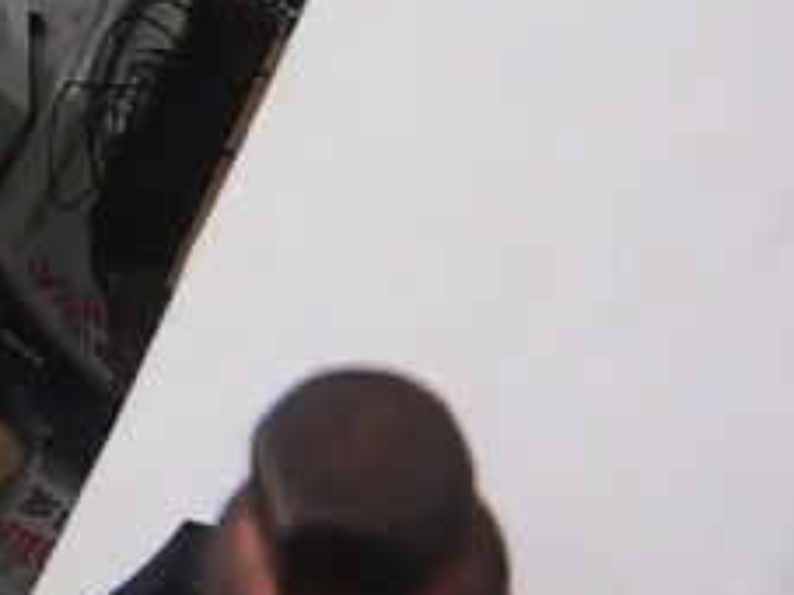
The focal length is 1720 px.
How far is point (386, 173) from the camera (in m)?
0.592
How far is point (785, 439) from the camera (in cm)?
40.9
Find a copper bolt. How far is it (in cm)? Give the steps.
Location: (355, 575)
Edges: (218, 537), (498, 537)
Size in pixels = 498 - 218 = 280 px
Physical size ≈ 1.6 cm
Depth = focal length · physical size / size in pixels = 1720 · 1.6 / 280 = 9.8 cm
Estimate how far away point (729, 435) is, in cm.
42.3
